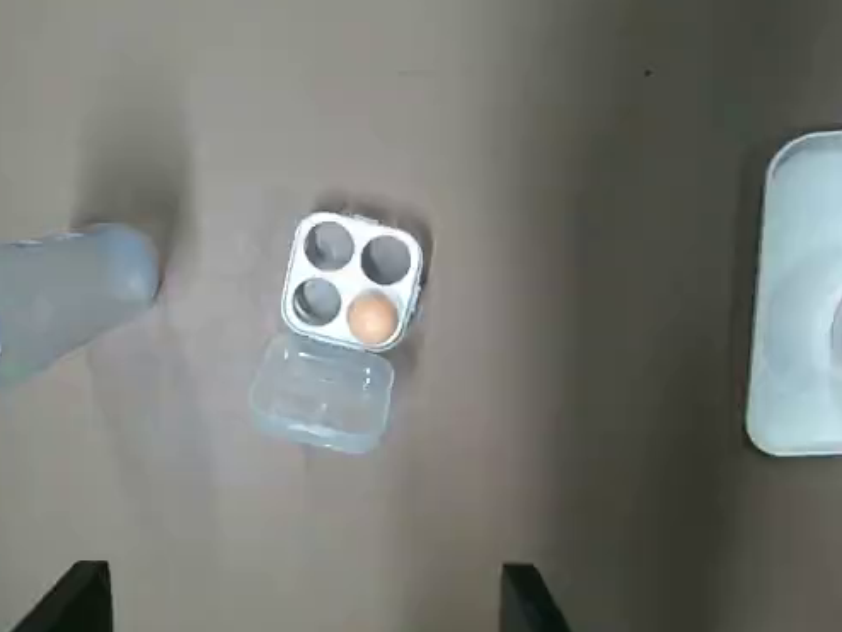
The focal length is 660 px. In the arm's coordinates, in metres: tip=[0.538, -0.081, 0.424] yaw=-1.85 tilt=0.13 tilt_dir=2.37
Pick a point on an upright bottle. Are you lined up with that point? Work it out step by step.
Upright bottle: pixel (2, 298)
Spot straight below the gripper: (371, 310)
Gap right in the image ≈ -0.202 m
Gap up in the image ≈ 0.033 m
Image right, in the arm's axes = (cos(yaw), sin(yaw)) = (cos(-1.85), sin(-1.85)) = (-0.276, -0.961)
Image up, in the arm's axes = (-sin(yaw), cos(yaw)) = (0.961, -0.276)
Move = gap right × image right + gap up × image up = -0.202 × (-0.276, -0.961) + 0.033 × (0.961, -0.276) = (0.087, 0.185) m
Goal = tip + move = (0.538, -0.081) + (0.087, 0.185) = (0.625, 0.104) m
Distance to move = √(0.087² + 0.185²) = 0.204 m
Lined up (within 0.02 m)? 0.204 ≥ 0.02, so no
